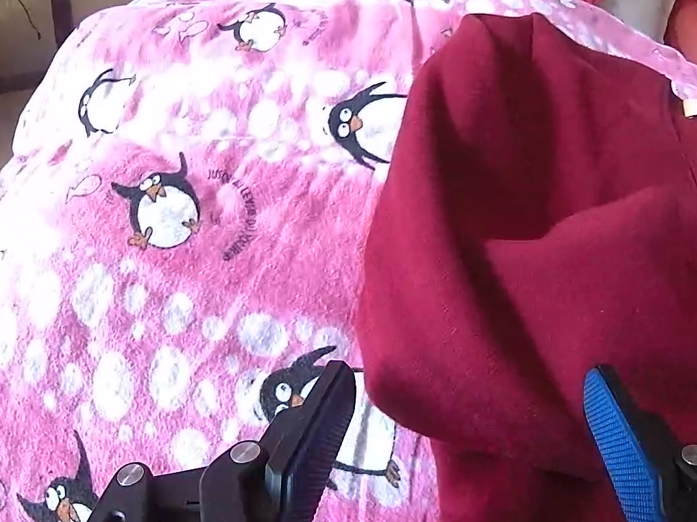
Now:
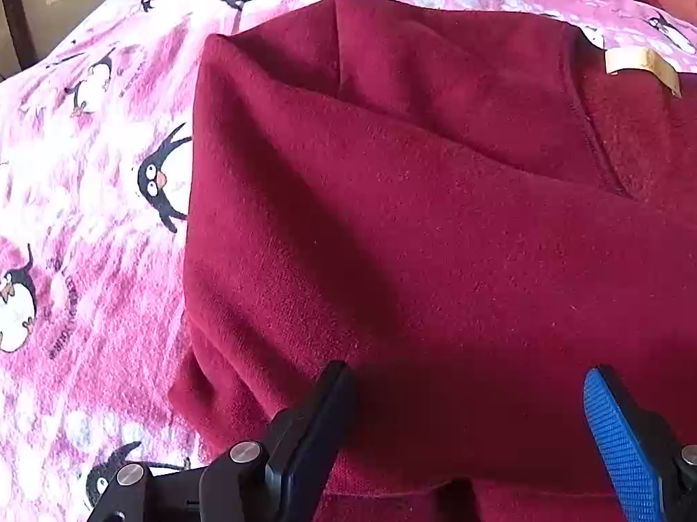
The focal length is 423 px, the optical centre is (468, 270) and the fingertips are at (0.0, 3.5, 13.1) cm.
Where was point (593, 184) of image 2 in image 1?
[684, 192]
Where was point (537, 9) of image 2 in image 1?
[631, 58]
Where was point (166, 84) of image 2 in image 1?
[355, 45]
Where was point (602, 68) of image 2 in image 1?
[681, 112]
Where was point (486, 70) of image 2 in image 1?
[625, 100]
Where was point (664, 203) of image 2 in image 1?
out of view
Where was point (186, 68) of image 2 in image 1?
[374, 37]
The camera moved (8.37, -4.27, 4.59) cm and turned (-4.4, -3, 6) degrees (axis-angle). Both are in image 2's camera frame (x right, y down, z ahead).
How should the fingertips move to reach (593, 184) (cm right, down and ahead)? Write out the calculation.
In image 1: (684, 192)
Lens distortion: too large to triangulate
Estimated depth: about 17.3 cm
Right of the camera: about 5.4 cm
Down from the camera: about -3.7 cm
Offset = (right, down, depth) - fingertips = (5.4, -3.7, 17.3) - (0.0, 3.5, 13.1) = (5.4, -7.2, 4.2) cm
Would the fingertips close on that exact spot? no
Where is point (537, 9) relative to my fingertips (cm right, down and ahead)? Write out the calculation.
In image 1: (631, 58)
Lens distortion: too large to triangulate
Estimated depth: about 23.5 cm
Right of the camera: about 4.5 cm
Down from the camera: about -17.0 cm
Offset = (right, down, depth) - fingertips = (4.5, -17.0, 23.5) - (0.0, 3.5, 13.1) = (4.5, -20.5, 10.4) cm
Would the fingertips close on that exact spot? no
